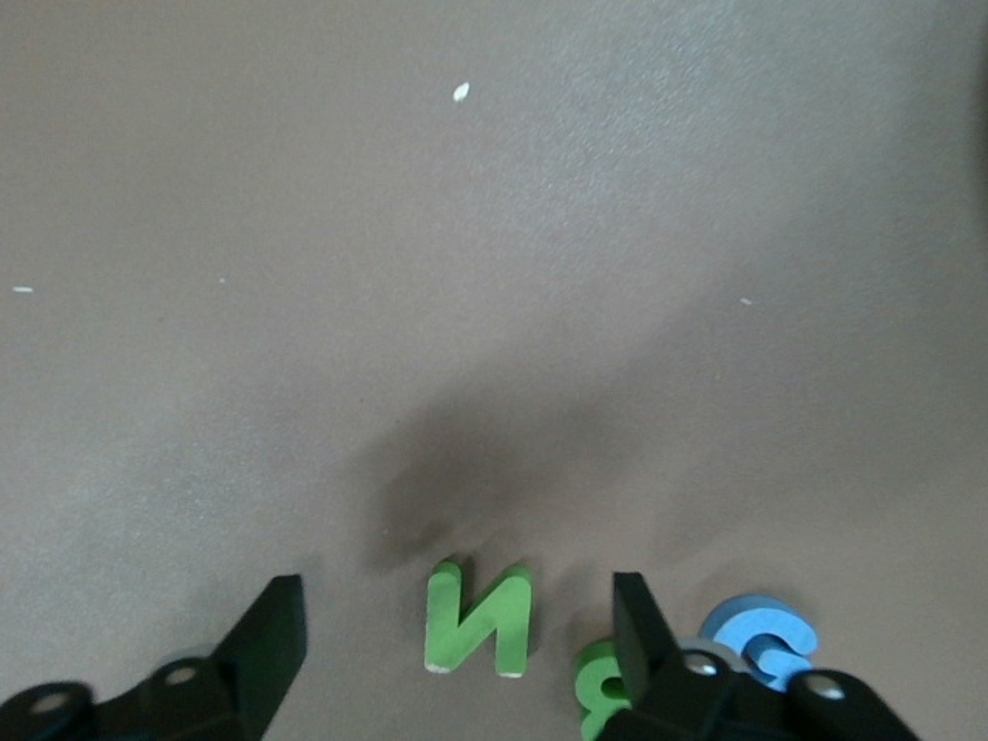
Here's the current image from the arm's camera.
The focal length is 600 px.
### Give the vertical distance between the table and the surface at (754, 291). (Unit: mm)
0

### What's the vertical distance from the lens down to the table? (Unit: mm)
170

